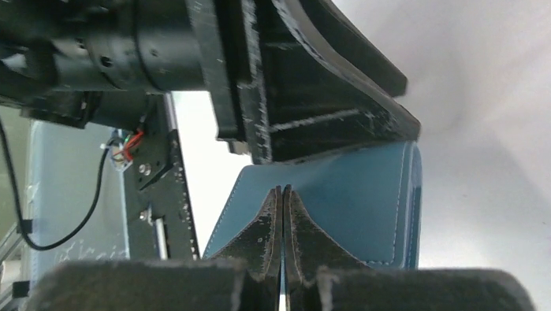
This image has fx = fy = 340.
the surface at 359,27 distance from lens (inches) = 9.5
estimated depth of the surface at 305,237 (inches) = 3.6
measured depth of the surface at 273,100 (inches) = 6.1
